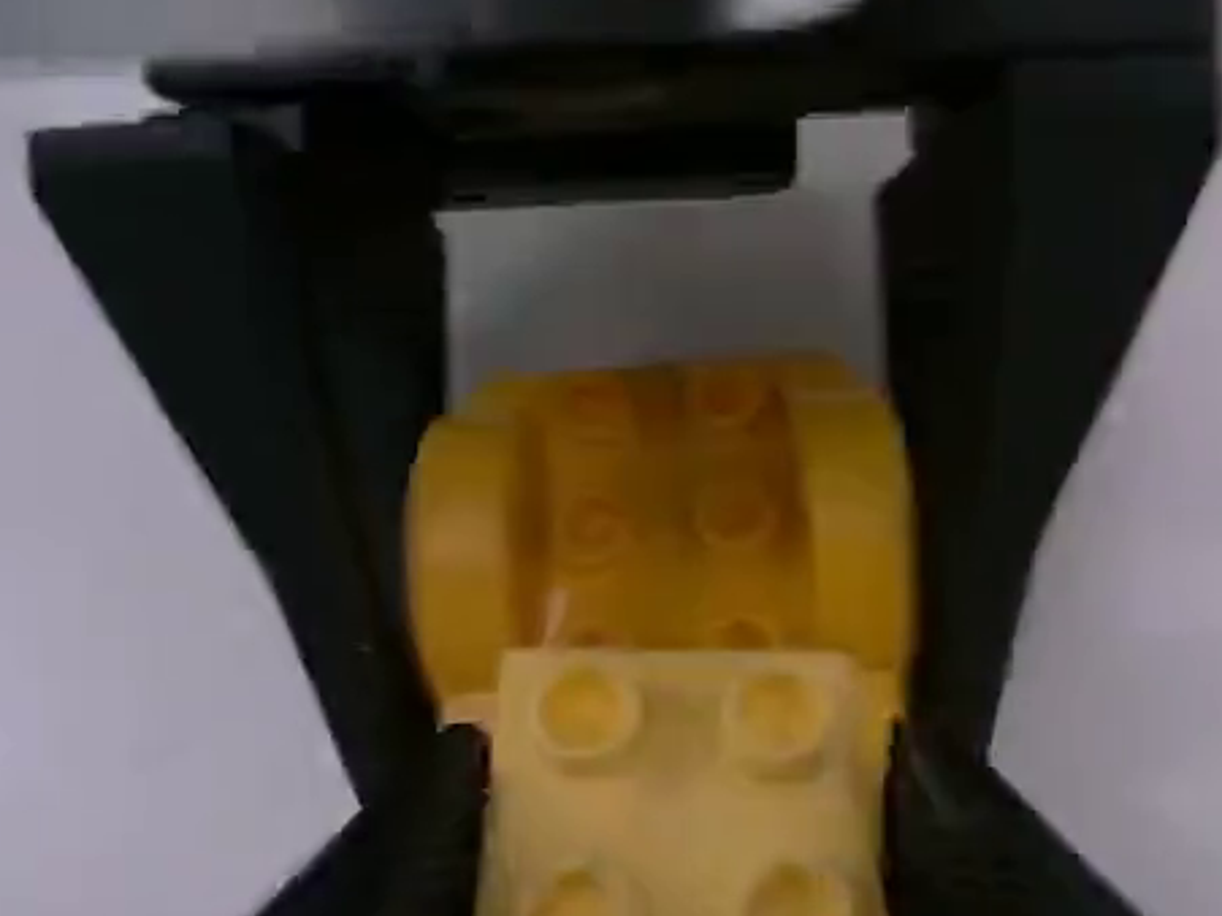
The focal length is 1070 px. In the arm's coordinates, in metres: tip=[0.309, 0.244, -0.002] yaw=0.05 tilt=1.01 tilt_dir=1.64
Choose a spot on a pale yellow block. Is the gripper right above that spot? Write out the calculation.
Pale yellow block: at (681, 811)
Going straight down, the gripper lands at: (699, 779)
Offset right in the image ≈ -0.001 m
Offset up in the image ≈ -0.004 m
Image right, in the arm's axes = (cos(yaw), sin(yaw)) = (cos(0.05), sin(0.05)) = (0.999, 0.050)
Image up, in the arm's axes = (-sin(yaw), cos(yaw)) = (-0.050, 0.999)
Move = offset right × image right + offset up × image up = -0.001 × (0.999, 0.050) + (-0.004) × (-0.050, 0.999) = (-0.001, -0.004) m
New position = tip + move = (0.309, 0.244) + (-0.001, -0.004) = (0.308, 0.240) m
Length of the move = √((-0.001)² + (-0.004)²) = 0.004 m
Lined up (within 0.02 m)? 0.004 < 0.02, so yes
